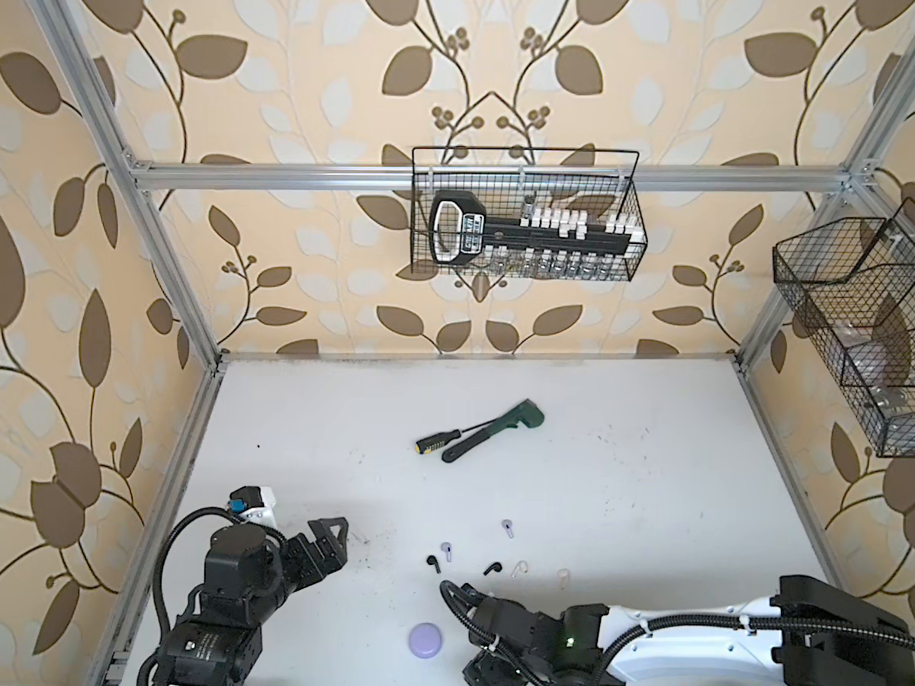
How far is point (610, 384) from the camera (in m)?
1.214
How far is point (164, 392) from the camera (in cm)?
107.0
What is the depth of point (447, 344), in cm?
123.8
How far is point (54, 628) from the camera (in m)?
0.786
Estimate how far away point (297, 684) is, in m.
0.839
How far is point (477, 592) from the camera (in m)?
0.742
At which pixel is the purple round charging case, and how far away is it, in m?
(425, 639), 0.840 m
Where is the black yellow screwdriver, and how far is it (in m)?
(423, 447), 1.051 m
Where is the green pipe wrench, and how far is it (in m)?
(528, 414), 1.109 m
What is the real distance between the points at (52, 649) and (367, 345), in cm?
76.1
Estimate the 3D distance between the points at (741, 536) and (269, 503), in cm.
77.4
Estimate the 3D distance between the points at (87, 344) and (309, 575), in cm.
50.4
